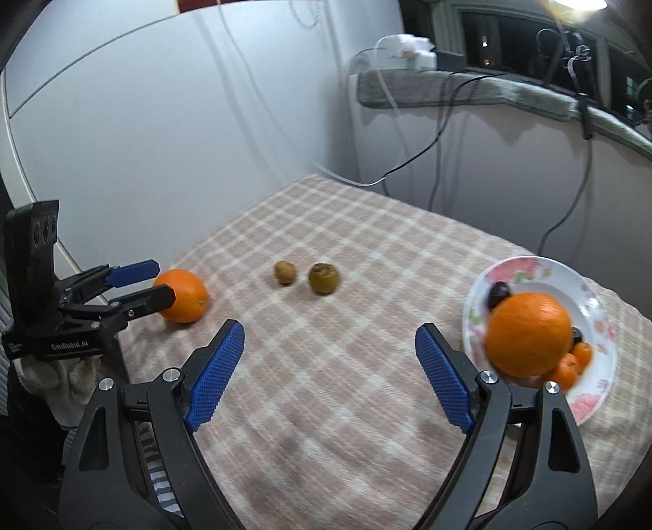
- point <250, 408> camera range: 18.3 centimeters
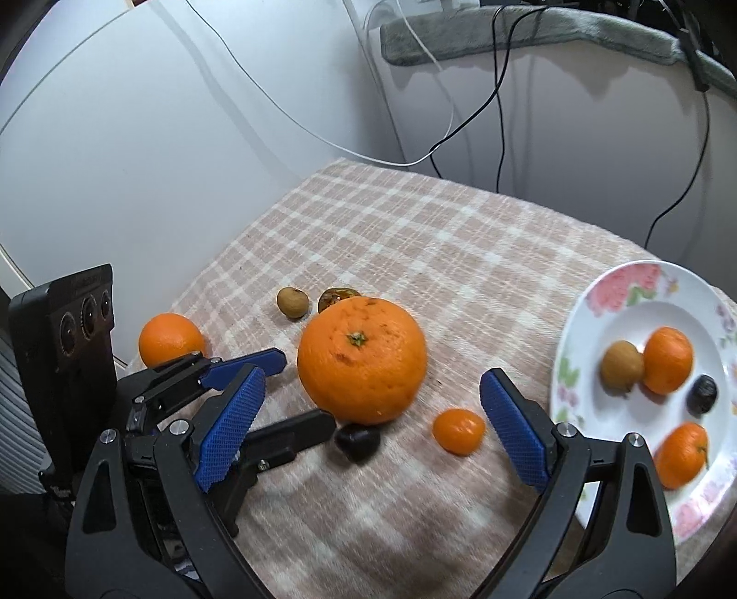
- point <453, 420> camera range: 13.0 centimeters
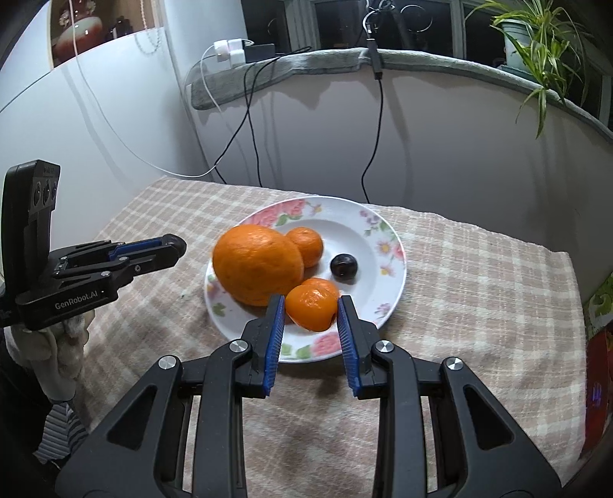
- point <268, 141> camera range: 48.6 centimeters
